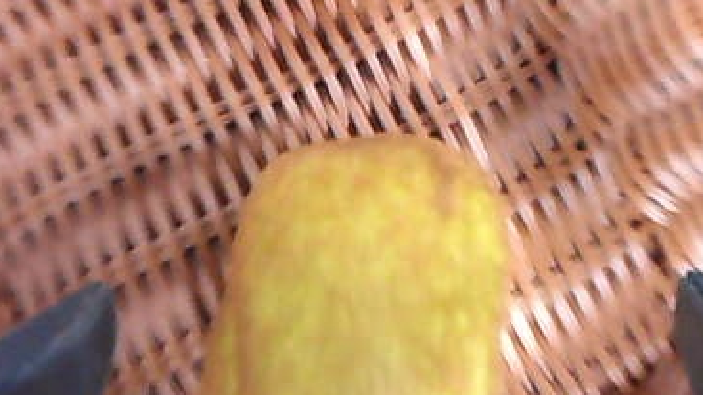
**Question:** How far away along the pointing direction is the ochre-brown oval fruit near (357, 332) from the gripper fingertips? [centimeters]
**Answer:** 1.2cm.

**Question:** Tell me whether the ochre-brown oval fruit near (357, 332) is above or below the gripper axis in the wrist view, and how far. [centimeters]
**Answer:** Down: 1.4cm.

